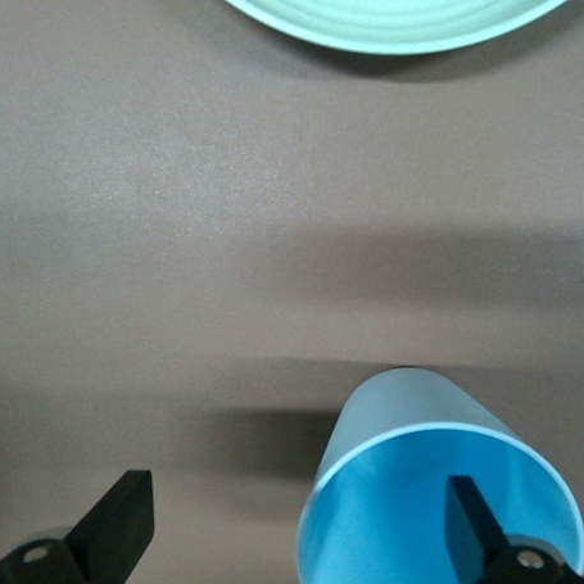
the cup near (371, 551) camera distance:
17.3 cm.
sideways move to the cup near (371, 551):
Right 2.4 cm.
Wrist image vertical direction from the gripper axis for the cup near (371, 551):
Down.
